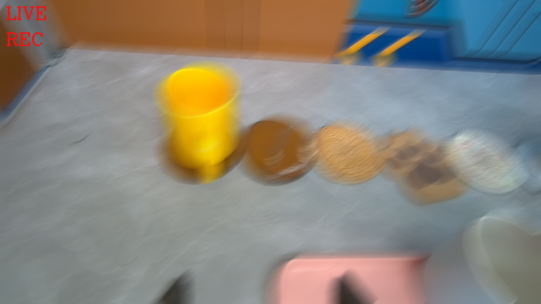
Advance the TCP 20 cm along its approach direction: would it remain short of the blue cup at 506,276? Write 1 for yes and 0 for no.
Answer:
0
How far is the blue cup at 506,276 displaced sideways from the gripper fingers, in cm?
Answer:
23.3 cm to the right
